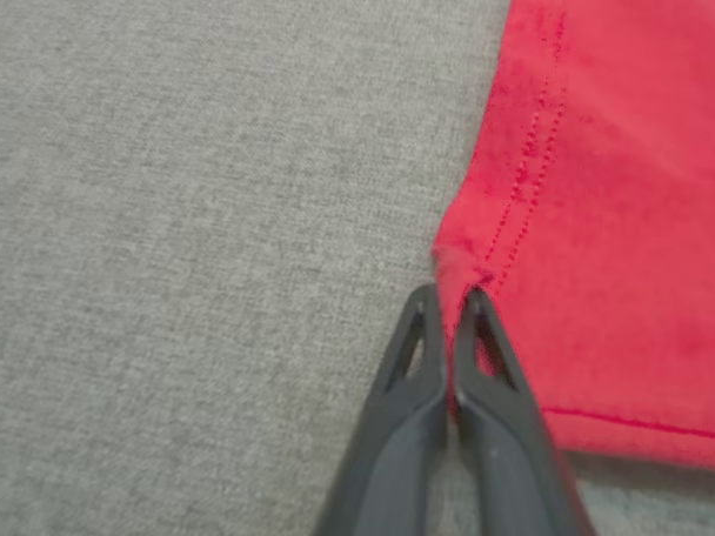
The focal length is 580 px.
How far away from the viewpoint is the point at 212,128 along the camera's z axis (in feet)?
0.506

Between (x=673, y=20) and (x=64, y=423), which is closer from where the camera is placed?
(x=64, y=423)

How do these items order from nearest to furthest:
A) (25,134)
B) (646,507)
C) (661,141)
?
(646,507), (661,141), (25,134)

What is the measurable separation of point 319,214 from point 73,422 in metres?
0.063

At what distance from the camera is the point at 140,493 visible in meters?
0.108

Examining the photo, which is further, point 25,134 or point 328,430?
point 25,134

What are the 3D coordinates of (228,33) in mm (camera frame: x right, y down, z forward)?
(-37, -70, 178)

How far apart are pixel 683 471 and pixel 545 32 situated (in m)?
0.127

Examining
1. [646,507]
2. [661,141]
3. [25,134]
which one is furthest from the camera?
[25,134]

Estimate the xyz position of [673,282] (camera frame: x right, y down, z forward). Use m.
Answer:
(0.069, 0.003, 0.116)

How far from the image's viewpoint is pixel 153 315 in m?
0.126

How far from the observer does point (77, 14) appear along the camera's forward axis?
19.2 centimetres

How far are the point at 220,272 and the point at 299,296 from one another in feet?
0.061

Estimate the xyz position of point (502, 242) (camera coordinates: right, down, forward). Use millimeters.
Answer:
(32, -6, 124)

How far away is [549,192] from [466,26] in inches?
2.74

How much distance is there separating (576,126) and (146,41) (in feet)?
0.416

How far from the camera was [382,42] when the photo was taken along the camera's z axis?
17.0 centimetres

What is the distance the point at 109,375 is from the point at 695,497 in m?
0.113

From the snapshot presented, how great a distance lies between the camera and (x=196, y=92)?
16.3 centimetres

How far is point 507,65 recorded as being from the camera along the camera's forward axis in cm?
15.3

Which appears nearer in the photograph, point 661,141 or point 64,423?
point 64,423

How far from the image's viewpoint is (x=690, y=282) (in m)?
0.116

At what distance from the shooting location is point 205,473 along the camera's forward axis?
0.108m
